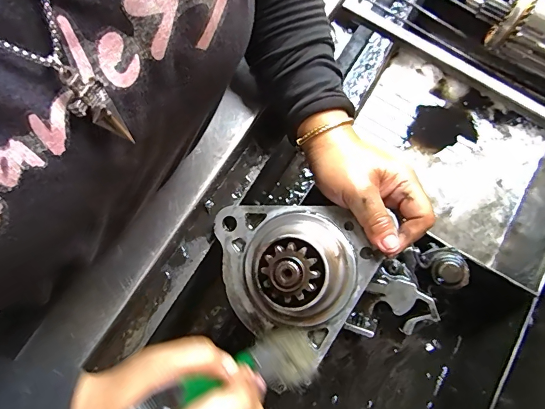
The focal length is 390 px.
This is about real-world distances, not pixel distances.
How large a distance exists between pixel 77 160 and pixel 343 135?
215 millimetres

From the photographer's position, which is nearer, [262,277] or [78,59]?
[78,59]

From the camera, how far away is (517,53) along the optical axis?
1.289 feet

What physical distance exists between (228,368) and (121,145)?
14.8 cm

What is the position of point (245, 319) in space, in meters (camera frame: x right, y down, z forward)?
(-0.023, 0.099, 0.335)

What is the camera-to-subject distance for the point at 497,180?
565mm

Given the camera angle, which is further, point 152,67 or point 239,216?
point 239,216

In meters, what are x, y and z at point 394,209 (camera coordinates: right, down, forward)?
(0.096, 0.004, 0.313)

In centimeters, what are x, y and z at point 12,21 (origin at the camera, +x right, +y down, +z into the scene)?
(-9.0, -6.3, 13.1)

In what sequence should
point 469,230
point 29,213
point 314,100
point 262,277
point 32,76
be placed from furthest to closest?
1. point 469,230
2. point 314,100
3. point 262,277
4. point 29,213
5. point 32,76

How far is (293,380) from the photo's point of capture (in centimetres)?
30.4

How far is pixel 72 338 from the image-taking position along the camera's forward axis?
30.8cm

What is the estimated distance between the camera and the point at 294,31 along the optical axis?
31.4cm

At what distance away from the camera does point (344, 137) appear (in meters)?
0.325

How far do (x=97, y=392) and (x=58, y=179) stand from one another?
0.140 m

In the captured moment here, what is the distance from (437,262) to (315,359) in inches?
5.63

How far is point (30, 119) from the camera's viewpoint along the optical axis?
5.75 inches

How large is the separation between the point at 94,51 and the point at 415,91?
77.0 cm

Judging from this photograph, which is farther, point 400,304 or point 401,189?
point 400,304

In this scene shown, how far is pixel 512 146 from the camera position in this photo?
59.0 cm

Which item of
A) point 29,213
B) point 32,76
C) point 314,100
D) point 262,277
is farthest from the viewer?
point 314,100

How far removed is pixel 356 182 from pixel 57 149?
0.210 meters

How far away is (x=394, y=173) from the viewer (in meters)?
0.304
